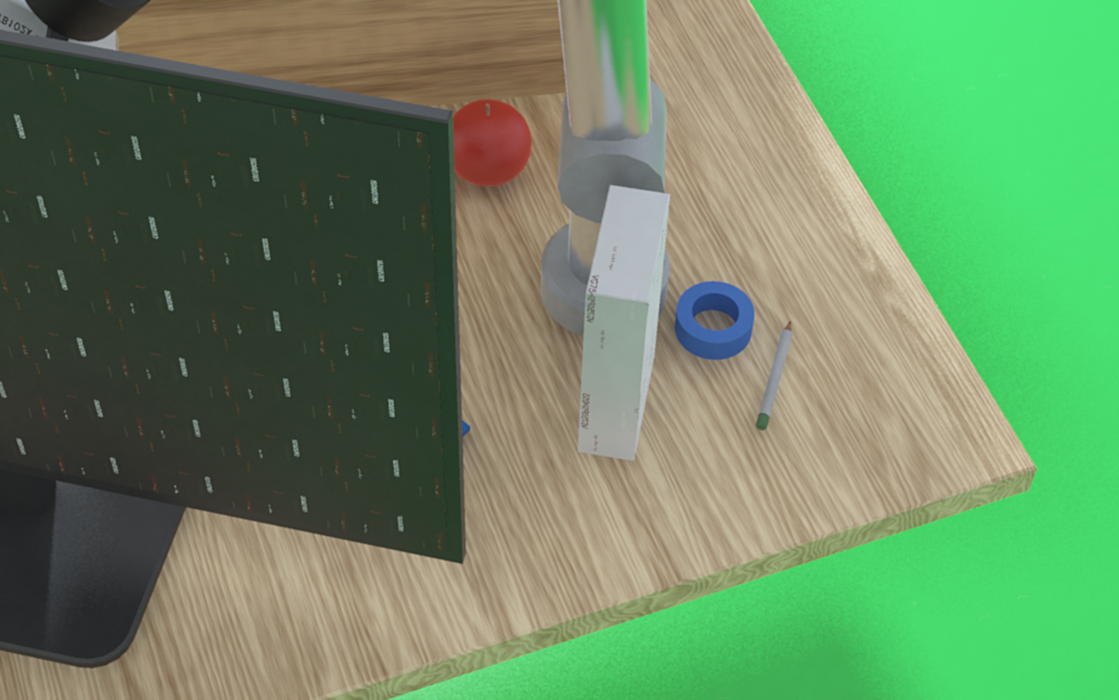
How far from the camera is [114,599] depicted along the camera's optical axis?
1236mm

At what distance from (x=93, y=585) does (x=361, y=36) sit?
17.24 inches

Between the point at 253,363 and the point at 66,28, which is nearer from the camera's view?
the point at 253,363

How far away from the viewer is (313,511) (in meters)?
1.17

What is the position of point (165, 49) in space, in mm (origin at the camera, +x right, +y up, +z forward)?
(-275, 209, 1415)

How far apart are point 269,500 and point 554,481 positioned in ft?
0.69

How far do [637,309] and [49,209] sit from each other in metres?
0.36

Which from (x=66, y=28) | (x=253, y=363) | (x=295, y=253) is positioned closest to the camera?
(x=295, y=253)

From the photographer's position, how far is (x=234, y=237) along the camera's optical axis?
3.218 feet

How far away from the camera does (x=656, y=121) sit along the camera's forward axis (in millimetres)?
1269

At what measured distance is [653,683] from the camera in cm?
202.6

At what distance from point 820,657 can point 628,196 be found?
93.7 centimetres

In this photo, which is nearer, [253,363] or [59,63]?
[59,63]

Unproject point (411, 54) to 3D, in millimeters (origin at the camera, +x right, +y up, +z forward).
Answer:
(-106, 212, 1456)

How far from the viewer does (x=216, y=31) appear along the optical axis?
1.41 meters

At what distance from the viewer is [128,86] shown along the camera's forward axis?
910mm

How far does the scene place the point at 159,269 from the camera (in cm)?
101.6
